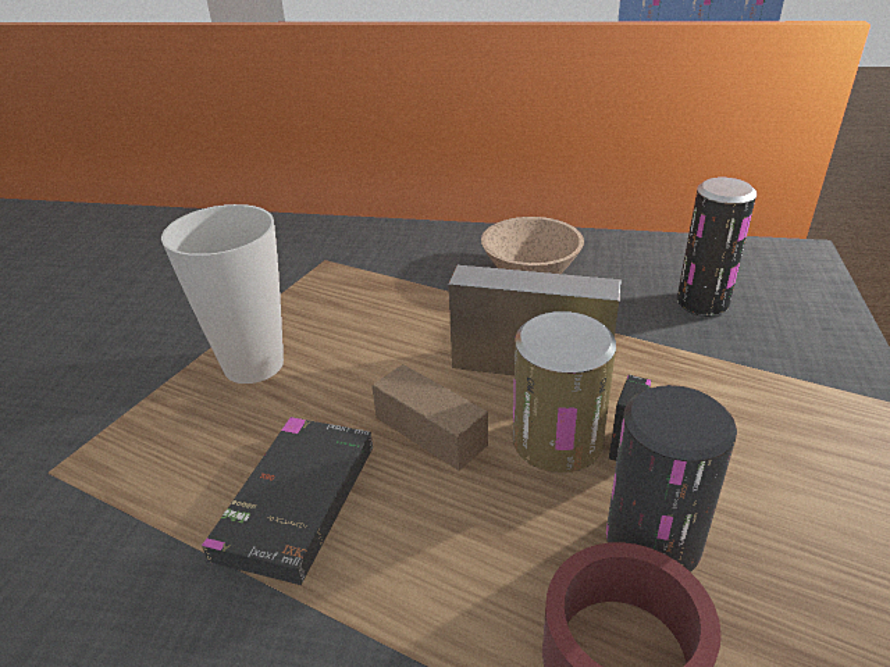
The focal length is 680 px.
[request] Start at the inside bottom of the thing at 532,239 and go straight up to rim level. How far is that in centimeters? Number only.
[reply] 4.1
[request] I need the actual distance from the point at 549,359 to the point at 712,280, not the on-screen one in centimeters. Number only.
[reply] 28.2
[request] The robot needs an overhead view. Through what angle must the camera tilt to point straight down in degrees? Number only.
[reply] 54
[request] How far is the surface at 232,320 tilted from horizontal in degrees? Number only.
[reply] 83
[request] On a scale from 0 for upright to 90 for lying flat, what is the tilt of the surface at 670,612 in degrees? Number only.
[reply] 0
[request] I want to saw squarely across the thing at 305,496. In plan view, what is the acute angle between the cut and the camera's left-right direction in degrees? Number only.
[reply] 18
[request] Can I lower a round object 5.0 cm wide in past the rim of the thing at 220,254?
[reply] Yes
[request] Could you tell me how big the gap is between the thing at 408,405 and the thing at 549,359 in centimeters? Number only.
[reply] 2.0
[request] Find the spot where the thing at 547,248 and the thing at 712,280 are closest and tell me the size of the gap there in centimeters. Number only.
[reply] 10.5
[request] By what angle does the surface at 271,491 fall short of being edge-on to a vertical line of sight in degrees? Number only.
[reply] 90
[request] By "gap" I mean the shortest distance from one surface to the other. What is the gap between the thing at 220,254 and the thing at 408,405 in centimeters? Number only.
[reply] 11.7
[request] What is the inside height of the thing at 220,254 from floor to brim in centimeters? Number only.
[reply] 14.6
